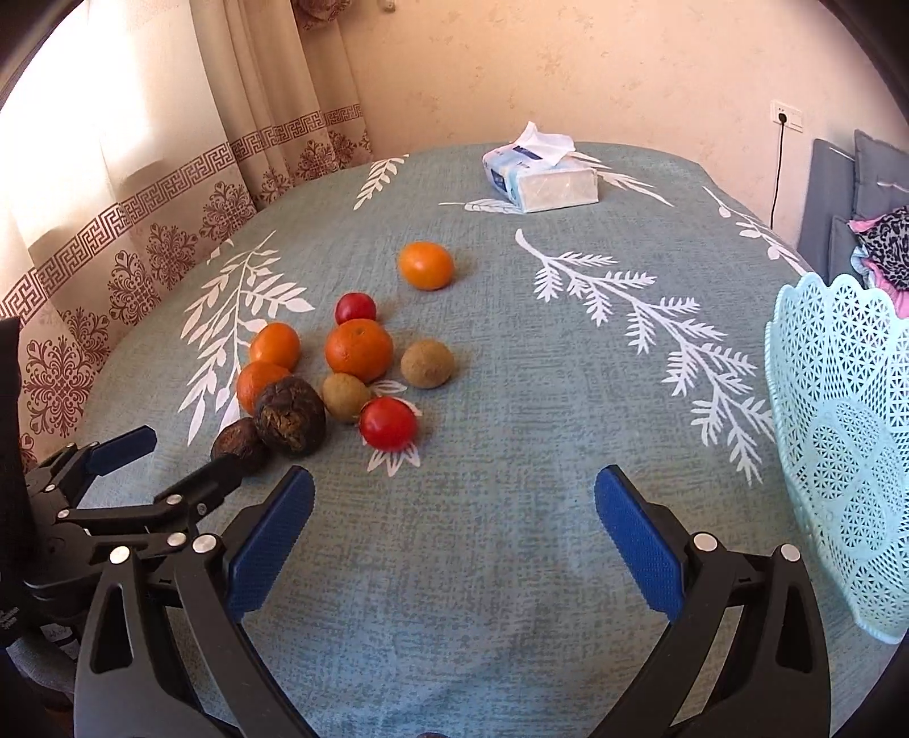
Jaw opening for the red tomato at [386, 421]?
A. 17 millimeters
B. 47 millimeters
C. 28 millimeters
C
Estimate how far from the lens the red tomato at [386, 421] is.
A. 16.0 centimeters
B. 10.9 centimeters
A
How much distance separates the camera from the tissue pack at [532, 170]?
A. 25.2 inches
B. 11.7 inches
B
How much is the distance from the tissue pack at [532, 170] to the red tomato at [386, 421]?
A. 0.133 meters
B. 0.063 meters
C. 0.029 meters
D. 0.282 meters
D
